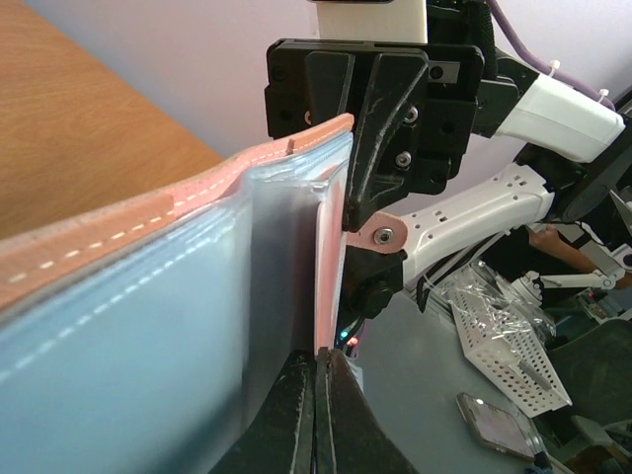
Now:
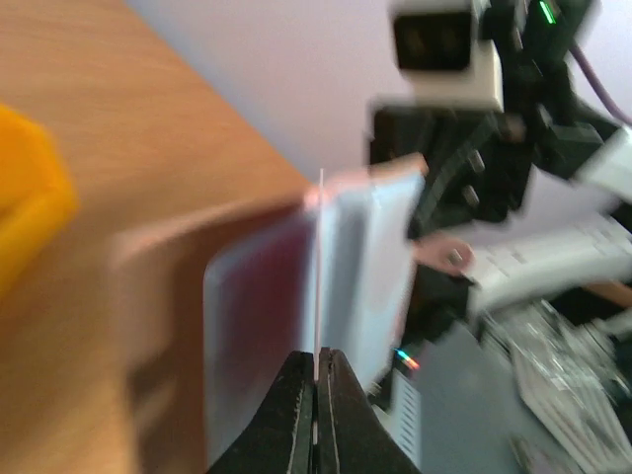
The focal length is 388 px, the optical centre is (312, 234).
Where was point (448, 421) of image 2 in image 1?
[393, 390]
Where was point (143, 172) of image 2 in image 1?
[21, 168]
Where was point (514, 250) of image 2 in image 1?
[438, 211]
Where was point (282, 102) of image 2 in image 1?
[192, 79]
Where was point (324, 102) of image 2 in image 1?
[237, 76]
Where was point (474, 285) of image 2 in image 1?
[401, 253]
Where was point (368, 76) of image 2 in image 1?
hidden
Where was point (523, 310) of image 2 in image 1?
[460, 270]
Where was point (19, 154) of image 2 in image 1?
out of view
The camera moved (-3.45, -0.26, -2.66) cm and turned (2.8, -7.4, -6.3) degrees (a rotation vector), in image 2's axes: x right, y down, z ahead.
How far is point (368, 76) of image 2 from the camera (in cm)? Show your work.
In image 1: hidden, so can't triangulate
Depth: about 67.0 cm
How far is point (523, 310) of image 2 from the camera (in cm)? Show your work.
In image 1: (460, 270)
Lens distortion: small
With the camera's turn undone = (460, 270) rotated by (-2.8, 7.4, 6.3) degrees = (516, 312)
Parallax in x = 516 - 523 = -7 px, too small to triangulate
Depth: about 82.6 cm
